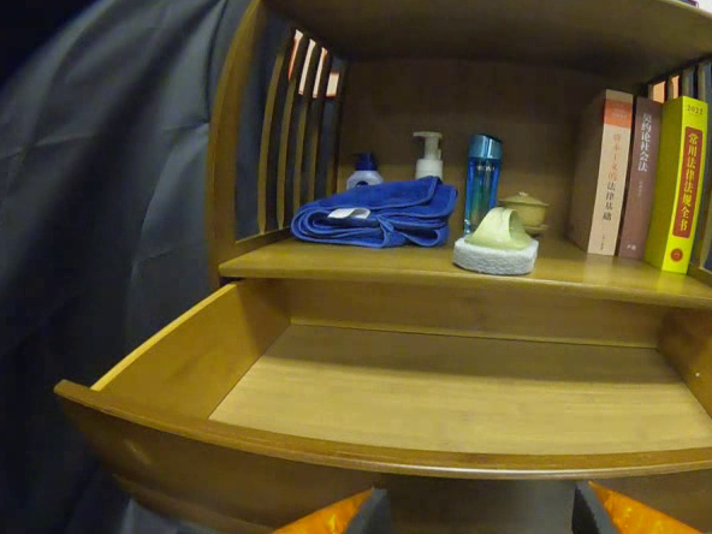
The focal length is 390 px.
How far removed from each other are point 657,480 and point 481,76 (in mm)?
737

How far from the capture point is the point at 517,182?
64.9cm

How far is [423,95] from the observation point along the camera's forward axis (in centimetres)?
66.2

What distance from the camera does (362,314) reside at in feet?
1.663

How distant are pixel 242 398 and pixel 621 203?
545 mm

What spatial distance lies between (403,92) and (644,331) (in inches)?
24.28

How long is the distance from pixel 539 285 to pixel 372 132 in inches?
19.94

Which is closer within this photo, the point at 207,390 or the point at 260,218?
the point at 207,390

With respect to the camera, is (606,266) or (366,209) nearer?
(606,266)

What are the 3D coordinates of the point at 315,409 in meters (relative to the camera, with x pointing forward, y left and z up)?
(0.351, 0.044, -0.150)

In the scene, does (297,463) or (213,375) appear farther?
(213,375)

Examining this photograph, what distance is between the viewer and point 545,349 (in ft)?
1.421

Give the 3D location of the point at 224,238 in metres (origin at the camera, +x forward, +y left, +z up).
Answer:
(0.424, 0.149, 0.041)

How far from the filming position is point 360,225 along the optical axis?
0.477 m

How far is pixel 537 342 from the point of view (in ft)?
1.488

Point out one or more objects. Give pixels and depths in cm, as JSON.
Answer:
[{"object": "drawer", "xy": [468, 392], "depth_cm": 35.9}]

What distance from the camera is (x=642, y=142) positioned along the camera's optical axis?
0.421 meters

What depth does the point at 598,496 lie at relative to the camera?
96 mm
